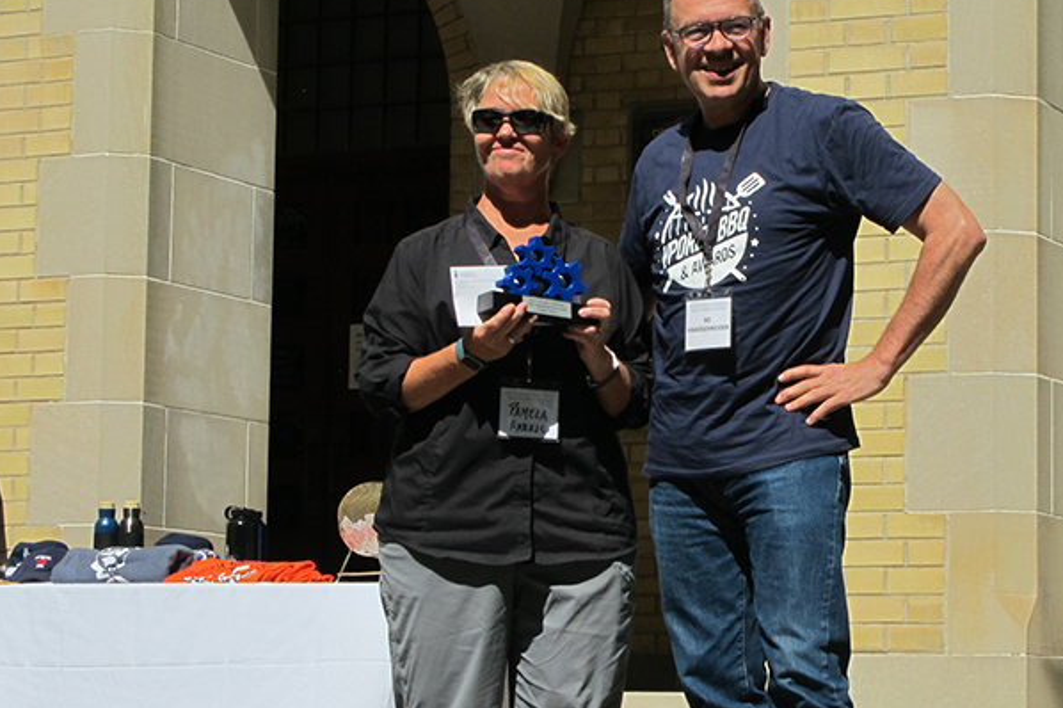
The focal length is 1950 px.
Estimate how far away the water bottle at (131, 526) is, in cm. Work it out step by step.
Edges: (131, 500), (131, 547)
True size ~ 17.0 cm
Size in the image = 547 - 500 = 47 px
Distance from the camera = focal length * true size / size in the image = 1950 * 17.0 / 47 = 705.3 cm
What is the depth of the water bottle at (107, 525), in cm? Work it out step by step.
Edges: (106, 500), (105, 548)
True size ~ 17.0 cm
Size in the image = sqrt((106 - 105)**2 + (548 - 500)**2) = 48 px
Distance from the camera = focal length * true size / size in the image = 1950 * 17.0 / 48 = 690.6 cm
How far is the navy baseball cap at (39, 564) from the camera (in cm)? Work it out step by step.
Edges: (7, 558), (64, 556)
True size ~ 18.4 cm
Size in the image = sqrt((64 - 7)**2 + (558 - 556)**2) = 57 px
Distance from the camera = focal length * true size / size in the image = 1950 * 18.4 / 57 = 629.5 cm
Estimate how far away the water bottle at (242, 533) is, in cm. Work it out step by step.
Edges: (245, 506), (245, 560)
True size ~ 19.3 cm
Size in the image = 560 - 506 = 54 px
Distance from the camera = focal length * true size / size in the image = 1950 * 19.3 / 54 = 696.9 cm
